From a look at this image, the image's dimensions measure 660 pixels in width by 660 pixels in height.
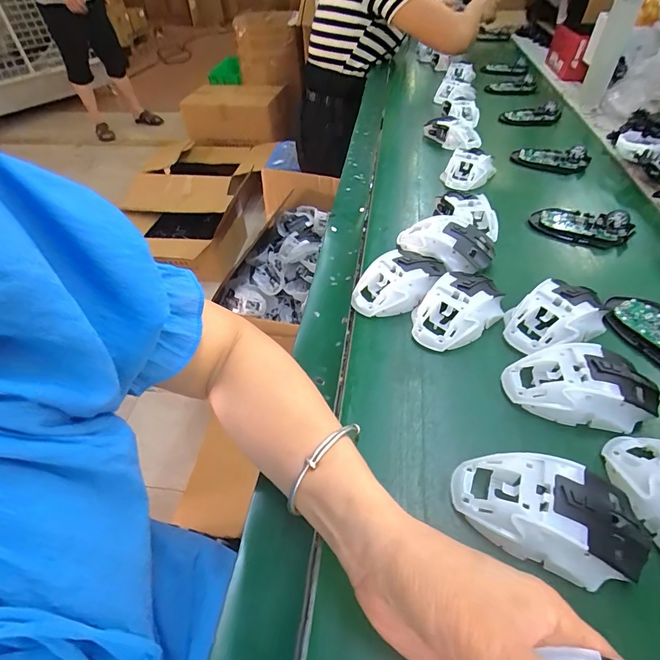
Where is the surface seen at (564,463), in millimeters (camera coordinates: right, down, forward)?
(158, 90, 259)

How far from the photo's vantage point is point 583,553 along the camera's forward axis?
0.750ft

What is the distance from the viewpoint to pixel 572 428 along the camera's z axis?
12.41 inches

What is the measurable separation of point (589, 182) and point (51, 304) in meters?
0.708

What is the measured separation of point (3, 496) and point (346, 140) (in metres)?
1.175

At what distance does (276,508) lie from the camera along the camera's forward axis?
0.276 meters

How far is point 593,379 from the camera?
0.304 m

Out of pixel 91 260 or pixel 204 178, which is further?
pixel 204 178

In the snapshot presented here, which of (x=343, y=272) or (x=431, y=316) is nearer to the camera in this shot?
(x=431, y=316)

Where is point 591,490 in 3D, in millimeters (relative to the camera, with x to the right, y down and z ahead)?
(170, 105, 250)

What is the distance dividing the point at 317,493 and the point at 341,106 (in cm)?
113.1

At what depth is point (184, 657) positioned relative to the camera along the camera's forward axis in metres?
0.319

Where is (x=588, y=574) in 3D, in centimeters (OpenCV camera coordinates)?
(15.6, 14.8, 23.2)

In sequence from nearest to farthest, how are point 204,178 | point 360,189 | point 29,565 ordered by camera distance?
point 29,565, point 360,189, point 204,178

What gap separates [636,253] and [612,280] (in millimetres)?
60

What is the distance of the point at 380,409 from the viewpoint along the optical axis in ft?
1.104

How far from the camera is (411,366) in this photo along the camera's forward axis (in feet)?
1.206

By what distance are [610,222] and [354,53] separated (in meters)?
0.850

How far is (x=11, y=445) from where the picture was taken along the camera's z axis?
16.4 centimetres

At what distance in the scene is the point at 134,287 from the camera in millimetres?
209

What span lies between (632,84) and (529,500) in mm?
865

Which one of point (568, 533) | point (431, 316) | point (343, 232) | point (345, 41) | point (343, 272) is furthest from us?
point (345, 41)

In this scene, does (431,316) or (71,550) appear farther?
(431,316)
